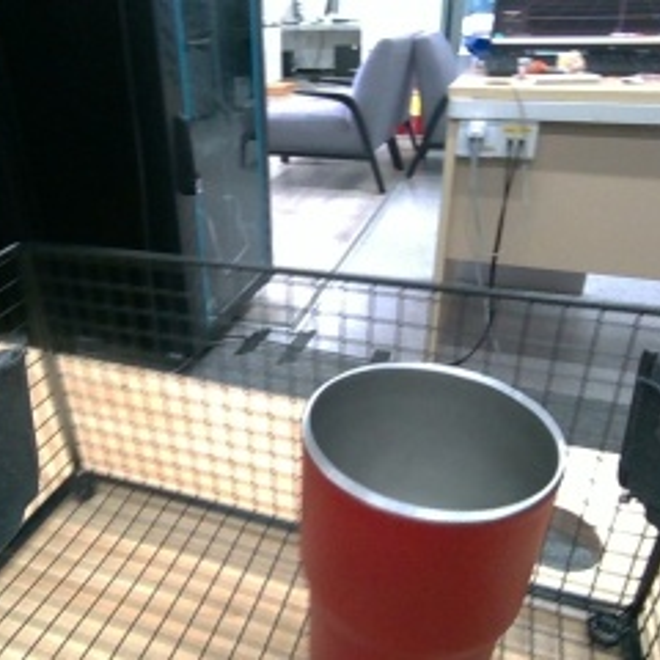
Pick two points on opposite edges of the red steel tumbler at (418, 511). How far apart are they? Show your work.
Actual span ≈ 7.6 cm
Endpoints: (303, 511), (551, 511)
Apparent span = 551 − 303 = 248 px
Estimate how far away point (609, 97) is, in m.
1.23
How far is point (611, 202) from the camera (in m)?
1.32
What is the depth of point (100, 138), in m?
1.30
